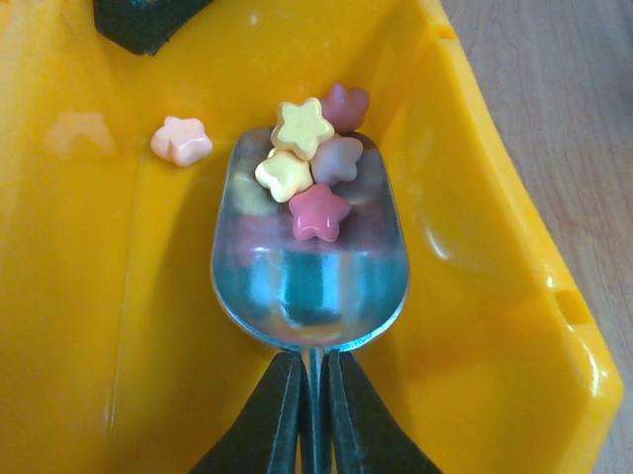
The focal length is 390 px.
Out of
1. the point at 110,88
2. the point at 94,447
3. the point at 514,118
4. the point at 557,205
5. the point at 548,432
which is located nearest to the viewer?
the point at 548,432

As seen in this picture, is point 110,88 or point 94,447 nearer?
point 94,447

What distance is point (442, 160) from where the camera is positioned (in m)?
0.114

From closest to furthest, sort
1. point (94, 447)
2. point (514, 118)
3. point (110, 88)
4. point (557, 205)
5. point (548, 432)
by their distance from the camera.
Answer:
point (548, 432) → point (94, 447) → point (110, 88) → point (557, 205) → point (514, 118)

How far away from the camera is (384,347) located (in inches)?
5.65

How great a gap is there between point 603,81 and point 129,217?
0.305 m

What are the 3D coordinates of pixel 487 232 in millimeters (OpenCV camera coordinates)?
(43, -2, 95)

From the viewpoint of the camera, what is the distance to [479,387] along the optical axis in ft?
0.322

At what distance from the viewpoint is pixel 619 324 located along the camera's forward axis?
0.568 ft

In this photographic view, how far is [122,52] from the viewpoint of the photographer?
12.9 centimetres

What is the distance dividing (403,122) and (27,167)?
11.4 cm

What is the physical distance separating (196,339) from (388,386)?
0.071m

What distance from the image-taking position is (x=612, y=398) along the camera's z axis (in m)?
0.071

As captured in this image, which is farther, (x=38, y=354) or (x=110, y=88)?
(x=110, y=88)

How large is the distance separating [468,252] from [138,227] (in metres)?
0.122

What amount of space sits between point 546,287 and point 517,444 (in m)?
0.037

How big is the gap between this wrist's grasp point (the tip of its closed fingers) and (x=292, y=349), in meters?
0.009

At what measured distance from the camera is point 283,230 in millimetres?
125

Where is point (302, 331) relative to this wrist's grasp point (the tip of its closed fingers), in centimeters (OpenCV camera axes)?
(-0.4, -0.9, 1.1)

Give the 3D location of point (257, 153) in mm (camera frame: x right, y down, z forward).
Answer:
(-20, -31, 142)

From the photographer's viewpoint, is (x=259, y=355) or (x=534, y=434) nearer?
(x=534, y=434)

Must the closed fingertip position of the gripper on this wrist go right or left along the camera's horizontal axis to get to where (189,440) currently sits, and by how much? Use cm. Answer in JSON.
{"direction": "left", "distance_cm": 4.1}

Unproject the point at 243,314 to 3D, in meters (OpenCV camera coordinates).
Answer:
(-0.018, 0.020, 0.102)

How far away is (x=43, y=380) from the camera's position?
87mm

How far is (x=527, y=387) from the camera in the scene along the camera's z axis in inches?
3.29

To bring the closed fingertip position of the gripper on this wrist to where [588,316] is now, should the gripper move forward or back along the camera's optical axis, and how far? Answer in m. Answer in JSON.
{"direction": "back", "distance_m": 0.018}

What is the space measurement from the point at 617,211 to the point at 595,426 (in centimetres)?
18.0
